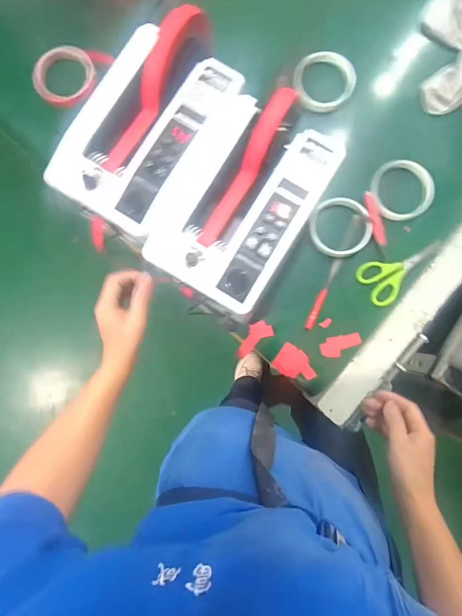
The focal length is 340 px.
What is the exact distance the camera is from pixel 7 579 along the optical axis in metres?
0.210

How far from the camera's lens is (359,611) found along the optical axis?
0.187 metres

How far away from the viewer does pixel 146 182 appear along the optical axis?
0.361 meters

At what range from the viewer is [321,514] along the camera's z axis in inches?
13.78

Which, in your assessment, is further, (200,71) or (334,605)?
(200,71)

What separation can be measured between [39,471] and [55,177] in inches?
11.87

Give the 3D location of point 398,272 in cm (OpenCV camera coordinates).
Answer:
(24.1, -5.1, 49.0)

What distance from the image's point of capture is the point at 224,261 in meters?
0.355

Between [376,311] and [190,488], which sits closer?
[190,488]

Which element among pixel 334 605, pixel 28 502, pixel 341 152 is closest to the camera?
pixel 334 605

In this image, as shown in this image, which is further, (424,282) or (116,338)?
(424,282)

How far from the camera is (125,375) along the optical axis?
380 mm

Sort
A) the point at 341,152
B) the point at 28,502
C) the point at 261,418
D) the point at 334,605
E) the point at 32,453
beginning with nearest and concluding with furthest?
the point at 334,605 → the point at 28,502 → the point at 32,453 → the point at 341,152 → the point at 261,418

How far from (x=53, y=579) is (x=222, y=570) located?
0.103 meters

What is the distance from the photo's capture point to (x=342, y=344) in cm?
48.7

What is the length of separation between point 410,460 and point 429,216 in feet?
1.134

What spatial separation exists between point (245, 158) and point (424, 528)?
1.394 ft

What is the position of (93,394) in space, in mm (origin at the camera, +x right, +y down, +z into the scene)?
(-146, 92, 363)

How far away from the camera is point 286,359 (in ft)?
1.632

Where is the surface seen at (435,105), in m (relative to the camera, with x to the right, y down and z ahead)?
(0.301, -0.297, 0.500)

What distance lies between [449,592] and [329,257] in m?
0.387

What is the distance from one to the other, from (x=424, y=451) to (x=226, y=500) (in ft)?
0.736

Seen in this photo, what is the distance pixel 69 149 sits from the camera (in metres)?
0.366
